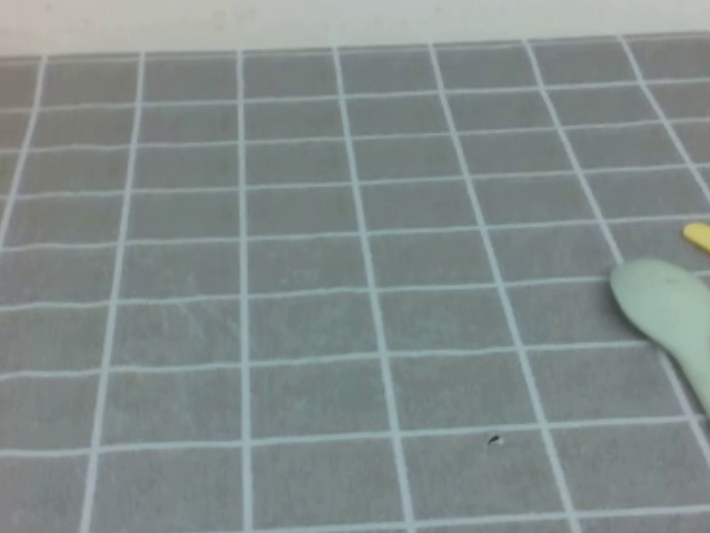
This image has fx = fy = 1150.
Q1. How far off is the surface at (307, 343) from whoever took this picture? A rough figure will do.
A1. About 42 centimetres.

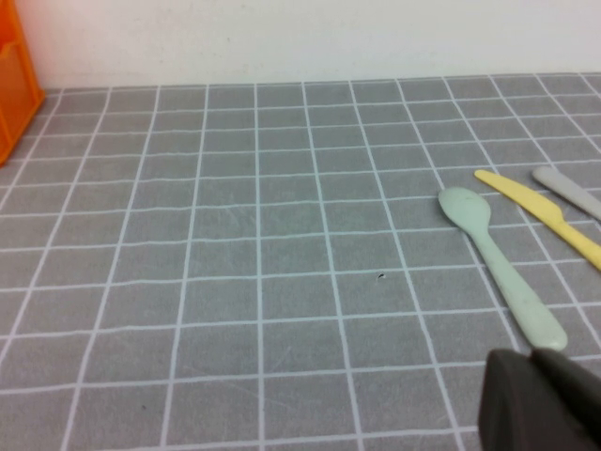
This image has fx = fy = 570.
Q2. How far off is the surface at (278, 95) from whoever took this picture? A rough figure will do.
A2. About 58 centimetres.

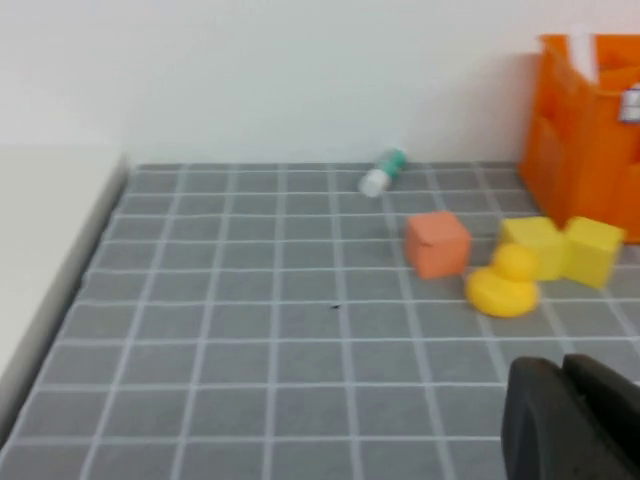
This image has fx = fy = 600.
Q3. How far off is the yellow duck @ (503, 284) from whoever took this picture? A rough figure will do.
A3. About 43 centimetres.

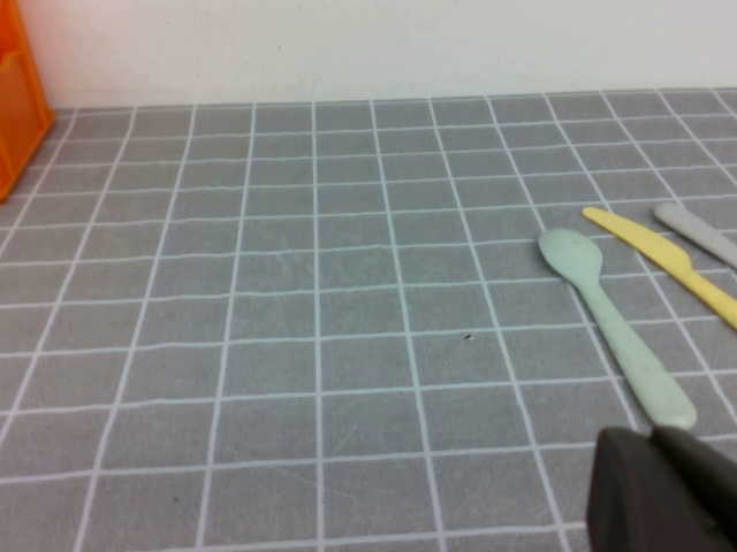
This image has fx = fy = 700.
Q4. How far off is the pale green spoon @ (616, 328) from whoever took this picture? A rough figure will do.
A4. About 39 centimetres.

